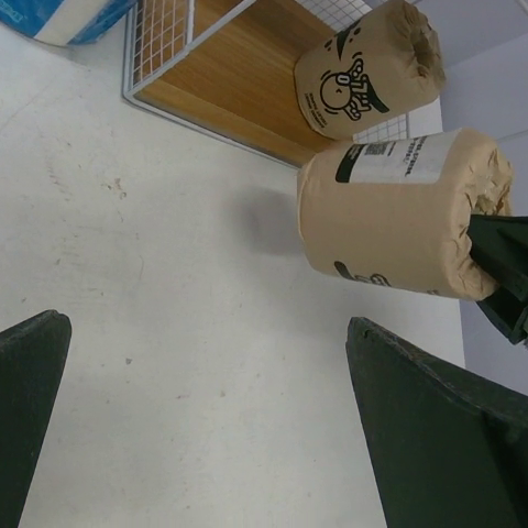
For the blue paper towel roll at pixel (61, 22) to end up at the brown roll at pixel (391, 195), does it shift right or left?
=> right
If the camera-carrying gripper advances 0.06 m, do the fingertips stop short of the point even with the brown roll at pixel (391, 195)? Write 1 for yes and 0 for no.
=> 1
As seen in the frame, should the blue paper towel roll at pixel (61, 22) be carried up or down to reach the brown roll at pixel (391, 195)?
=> down
